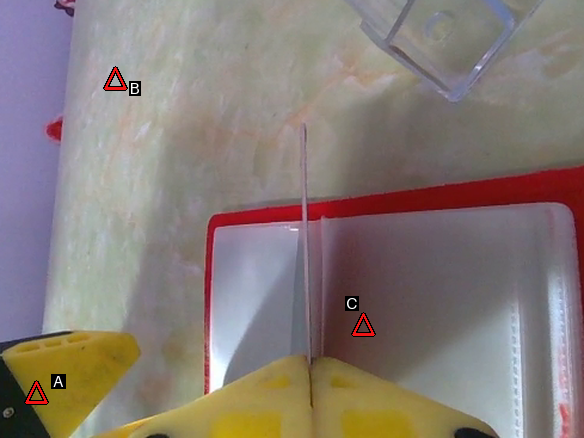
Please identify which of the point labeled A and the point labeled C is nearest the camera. the point labeled C
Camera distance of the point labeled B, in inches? 14.8in
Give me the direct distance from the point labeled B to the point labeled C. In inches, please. 12.9in
